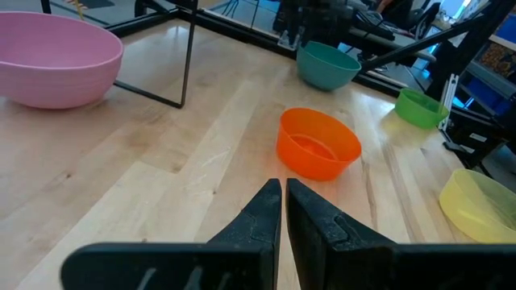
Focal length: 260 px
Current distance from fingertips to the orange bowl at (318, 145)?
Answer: 30.0 cm
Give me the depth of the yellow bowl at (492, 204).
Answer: 38.5 cm
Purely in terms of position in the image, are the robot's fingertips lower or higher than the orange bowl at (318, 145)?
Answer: lower
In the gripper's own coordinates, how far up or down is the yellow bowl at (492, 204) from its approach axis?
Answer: down by 15.5 cm
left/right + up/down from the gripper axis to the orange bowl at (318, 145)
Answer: right by 7.7 cm, down by 7.7 cm
